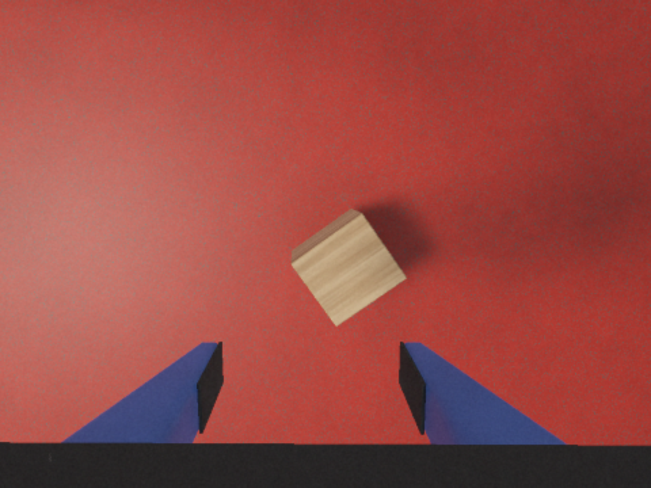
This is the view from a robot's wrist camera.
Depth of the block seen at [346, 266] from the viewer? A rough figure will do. The camera is 30 centimetres from the block seen at [346, 266].
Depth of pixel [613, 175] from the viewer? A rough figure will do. The camera is 37 centimetres from pixel [613, 175].
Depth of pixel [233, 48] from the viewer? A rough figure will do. The camera is 34 centimetres from pixel [233, 48].
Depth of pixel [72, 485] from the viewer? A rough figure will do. The camera is 7 centimetres from pixel [72, 485].
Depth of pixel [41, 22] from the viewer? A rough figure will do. The camera is 33 centimetres from pixel [41, 22].
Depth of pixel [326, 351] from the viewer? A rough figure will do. The camera is 37 centimetres from pixel [326, 351].
